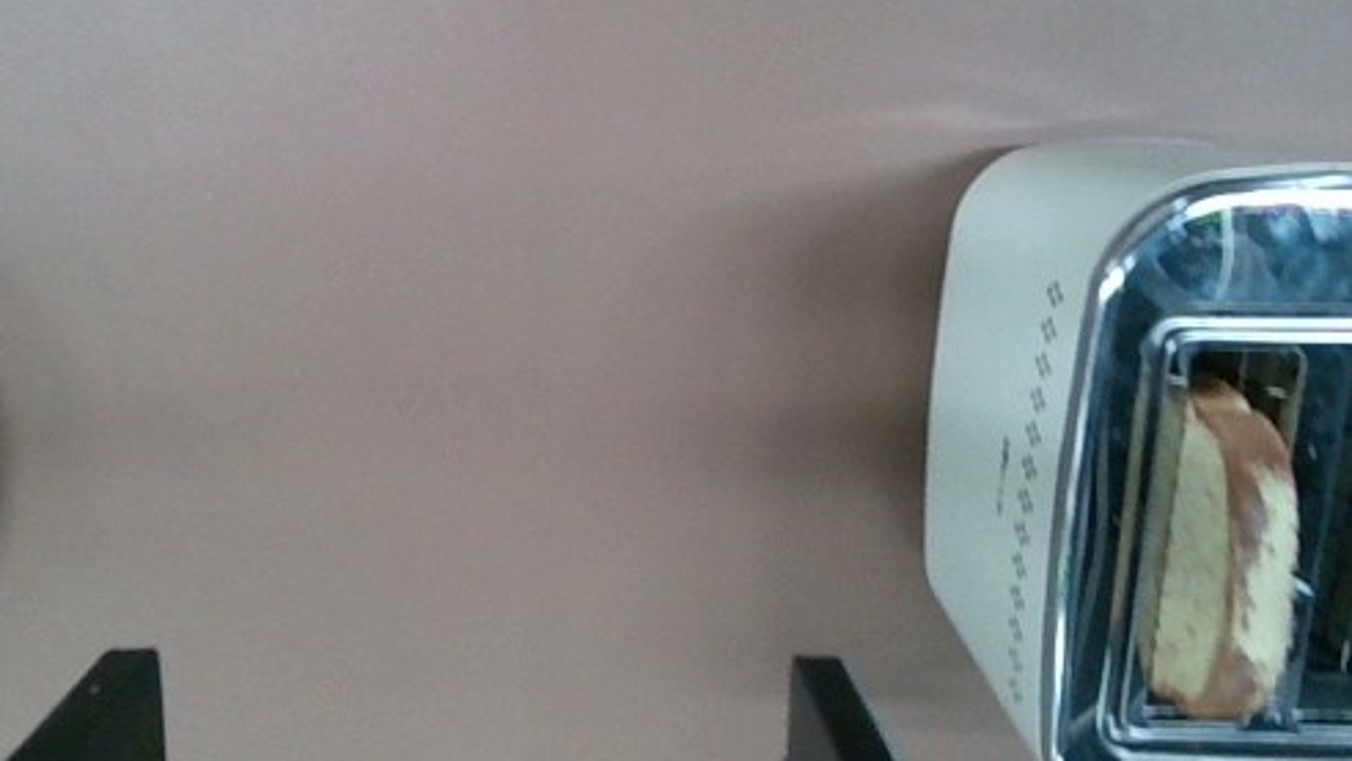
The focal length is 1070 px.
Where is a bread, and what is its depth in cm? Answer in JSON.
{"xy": [1224, 515], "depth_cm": 33.5}
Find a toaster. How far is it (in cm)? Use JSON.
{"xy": [1119, 273], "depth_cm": 34.6}
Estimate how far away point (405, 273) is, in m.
0.533
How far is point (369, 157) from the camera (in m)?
0.523
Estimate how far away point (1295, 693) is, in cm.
37.6
